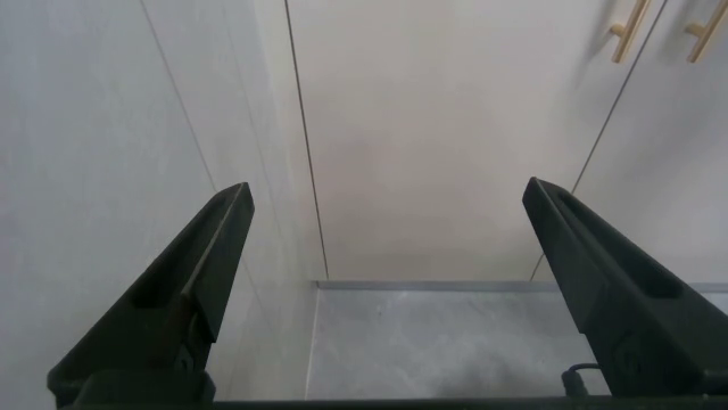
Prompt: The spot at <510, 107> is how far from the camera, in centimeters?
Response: ~55.5 centimeters.

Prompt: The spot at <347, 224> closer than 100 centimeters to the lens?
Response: Yes.

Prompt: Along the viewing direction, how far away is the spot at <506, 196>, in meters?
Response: ~0.679 meters.

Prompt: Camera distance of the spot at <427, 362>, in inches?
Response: ~28.9 inches.

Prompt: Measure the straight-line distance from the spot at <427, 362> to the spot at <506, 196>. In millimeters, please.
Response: ~359 millimeters.

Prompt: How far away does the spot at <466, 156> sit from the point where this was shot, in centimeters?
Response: ~62.0 centimeters.

